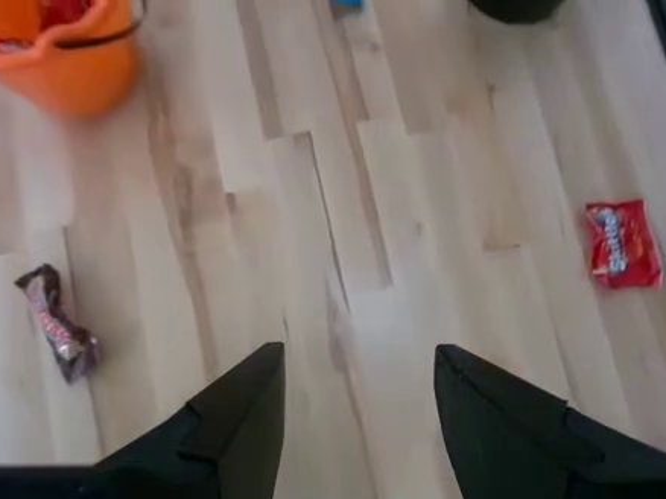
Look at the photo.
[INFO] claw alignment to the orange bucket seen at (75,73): 190 mm to the left and 74 mm up.
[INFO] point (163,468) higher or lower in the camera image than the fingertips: Lower.
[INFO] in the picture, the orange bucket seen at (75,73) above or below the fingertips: Above.
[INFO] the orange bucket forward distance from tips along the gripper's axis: 293 mm.
